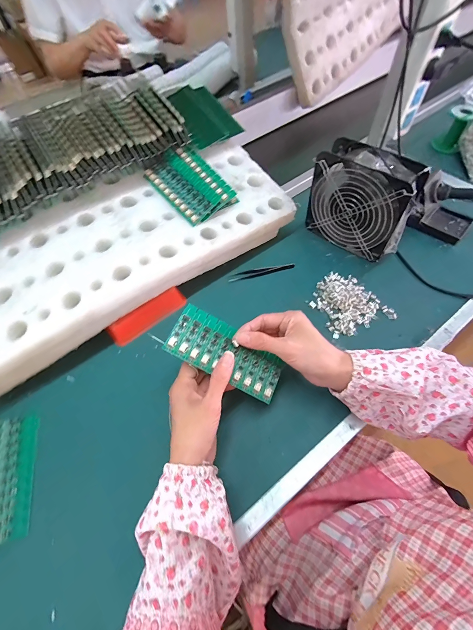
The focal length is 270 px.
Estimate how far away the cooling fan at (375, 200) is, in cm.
44.1
